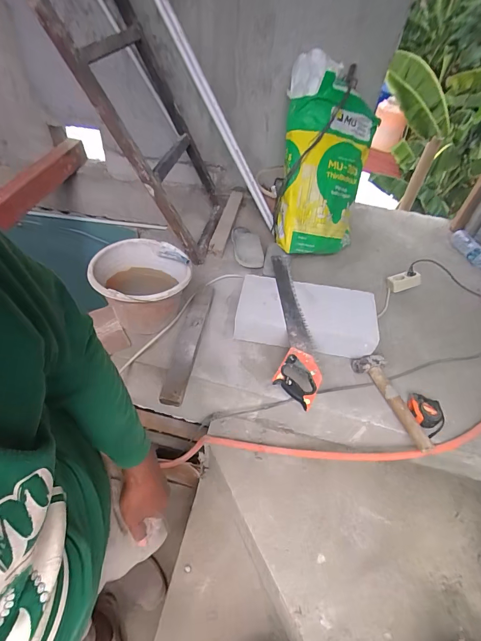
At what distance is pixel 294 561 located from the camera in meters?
0.837

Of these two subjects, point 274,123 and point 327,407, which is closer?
point 327,407

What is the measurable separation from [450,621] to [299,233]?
1.140m

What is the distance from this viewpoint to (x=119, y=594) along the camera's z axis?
102.5cm

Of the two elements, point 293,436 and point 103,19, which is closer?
point 293,436

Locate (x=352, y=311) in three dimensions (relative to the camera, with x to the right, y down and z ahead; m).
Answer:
(0.327, -0.028, 0.988)

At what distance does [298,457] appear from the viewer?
976 mm

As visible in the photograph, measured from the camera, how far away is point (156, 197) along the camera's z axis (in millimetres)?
1092

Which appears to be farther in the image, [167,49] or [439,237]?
[439,237]

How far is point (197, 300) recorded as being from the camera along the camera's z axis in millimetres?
1099

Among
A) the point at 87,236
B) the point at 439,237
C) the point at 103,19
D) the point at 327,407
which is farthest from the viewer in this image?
the point at 87,236

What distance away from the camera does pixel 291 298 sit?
1.056 m

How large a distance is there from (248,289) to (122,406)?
0.711 metres

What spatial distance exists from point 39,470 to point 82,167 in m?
1.925

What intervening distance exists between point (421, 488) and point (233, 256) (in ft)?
3.174

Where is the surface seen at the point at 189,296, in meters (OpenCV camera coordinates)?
(-0.167, -0.079, 1.100)

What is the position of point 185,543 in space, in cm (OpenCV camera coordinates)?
(-16.1, 65.8, 99.7)

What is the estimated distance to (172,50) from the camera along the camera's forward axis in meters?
1.109

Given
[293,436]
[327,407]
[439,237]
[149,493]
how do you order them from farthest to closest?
[439,237] > [293,436] > [327,407] > [149,493]

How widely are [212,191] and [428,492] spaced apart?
1.333m

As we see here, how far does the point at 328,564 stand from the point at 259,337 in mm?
612

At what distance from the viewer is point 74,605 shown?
30.3cm

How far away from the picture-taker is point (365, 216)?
5.052ft
